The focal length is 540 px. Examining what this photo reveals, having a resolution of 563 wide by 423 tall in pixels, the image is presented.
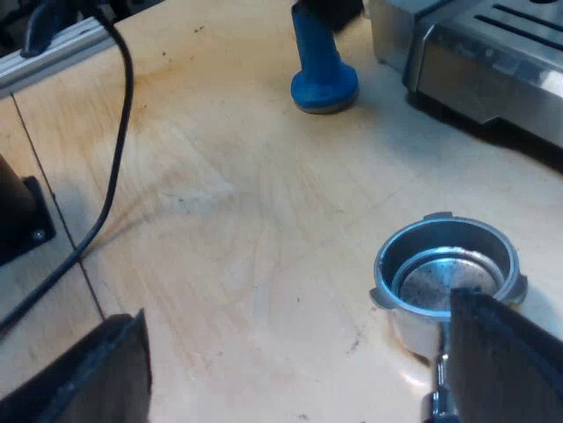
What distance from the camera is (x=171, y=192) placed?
37.0 centimetres

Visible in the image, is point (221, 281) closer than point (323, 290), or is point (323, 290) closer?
point (323, 290)

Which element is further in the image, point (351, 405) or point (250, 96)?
point (250, 96)

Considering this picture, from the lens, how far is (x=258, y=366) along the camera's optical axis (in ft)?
0.862

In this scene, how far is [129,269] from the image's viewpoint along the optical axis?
32.8 centimetres

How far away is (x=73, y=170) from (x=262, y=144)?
0.150m

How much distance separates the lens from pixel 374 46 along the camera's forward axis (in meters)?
0.422

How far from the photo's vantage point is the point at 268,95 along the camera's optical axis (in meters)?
0.428

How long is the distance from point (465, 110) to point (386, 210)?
81mm

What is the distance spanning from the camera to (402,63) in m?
0.400

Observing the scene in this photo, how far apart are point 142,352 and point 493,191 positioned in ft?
0.827

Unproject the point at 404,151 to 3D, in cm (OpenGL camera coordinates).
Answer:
(7.4, 4.5, -34.7)

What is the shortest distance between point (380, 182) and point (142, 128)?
0.210 metres

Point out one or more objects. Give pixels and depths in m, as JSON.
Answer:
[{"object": "espresso machine", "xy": [493, 63], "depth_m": 0.301}, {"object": "metal holder", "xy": [444, 273], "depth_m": 0.253}, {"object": "bench", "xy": [220, 220], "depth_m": 0.340}, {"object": "blue tamper", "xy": [323, 75], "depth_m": 0.385}]

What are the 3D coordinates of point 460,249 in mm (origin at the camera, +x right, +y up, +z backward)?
(81, -14, -255)

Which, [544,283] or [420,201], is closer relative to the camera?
[544,283]

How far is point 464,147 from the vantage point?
33.6cm

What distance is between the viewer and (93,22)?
556 millimetres
